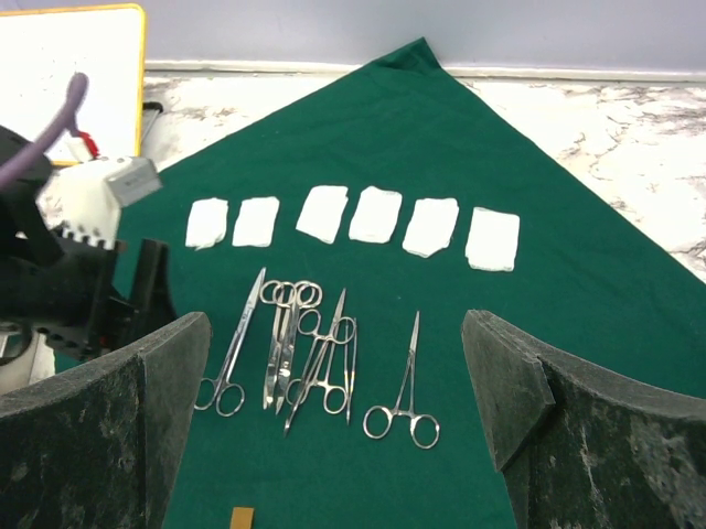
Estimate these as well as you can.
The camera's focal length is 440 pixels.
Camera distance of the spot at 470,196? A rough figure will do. 49 cm.
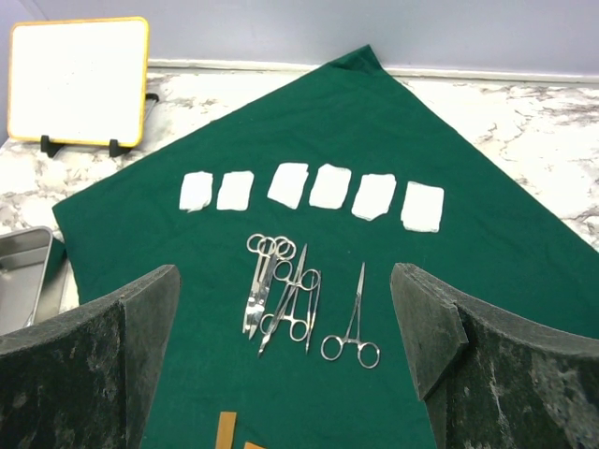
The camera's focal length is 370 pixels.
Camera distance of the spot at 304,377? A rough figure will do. 41 cm.
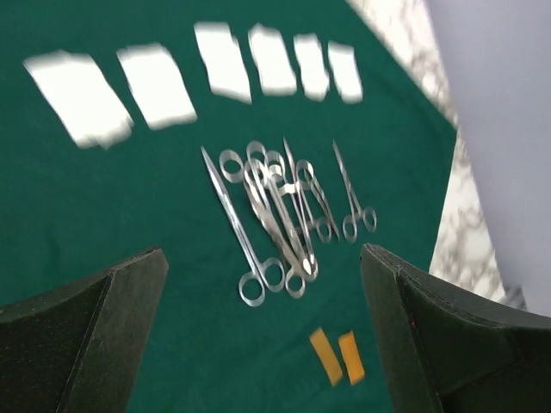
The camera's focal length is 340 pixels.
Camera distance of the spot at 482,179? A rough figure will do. 68 cm.
